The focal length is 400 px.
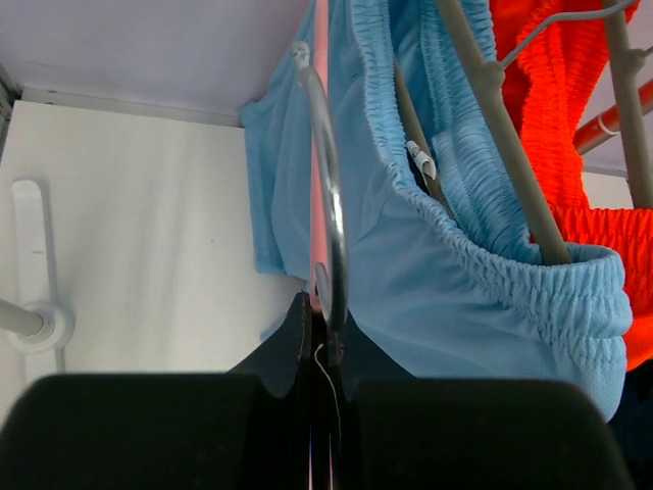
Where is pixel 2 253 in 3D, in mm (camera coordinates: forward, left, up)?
(467, 387, -6)

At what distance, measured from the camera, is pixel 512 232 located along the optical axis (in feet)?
0.654

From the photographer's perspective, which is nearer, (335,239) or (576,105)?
(335,239)

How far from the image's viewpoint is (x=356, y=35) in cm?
21.9

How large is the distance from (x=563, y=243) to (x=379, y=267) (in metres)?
0.143

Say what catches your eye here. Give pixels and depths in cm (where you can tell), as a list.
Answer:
- light blue shorts [459,277]: 21.4 cm
- pink hanger [318,153]

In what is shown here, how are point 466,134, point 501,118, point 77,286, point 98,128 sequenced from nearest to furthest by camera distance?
point 501,118 < point 466,134 < point 77,286 < point 98,128

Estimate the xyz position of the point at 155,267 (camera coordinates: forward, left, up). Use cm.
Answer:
(51.5, 22.4, -2.5)

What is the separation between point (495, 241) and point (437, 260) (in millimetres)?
36

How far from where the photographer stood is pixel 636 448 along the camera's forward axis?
20.95 inches

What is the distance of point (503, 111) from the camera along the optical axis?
0.633 feet

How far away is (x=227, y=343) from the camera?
0.512 metres

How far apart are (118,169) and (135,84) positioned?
0.403 ft

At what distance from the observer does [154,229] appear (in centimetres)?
53.0

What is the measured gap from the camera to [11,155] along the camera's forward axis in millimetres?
506

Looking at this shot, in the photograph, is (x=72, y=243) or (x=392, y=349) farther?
(x=72, y=243)

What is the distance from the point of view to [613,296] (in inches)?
6.11

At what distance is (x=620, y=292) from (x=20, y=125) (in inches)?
26.10
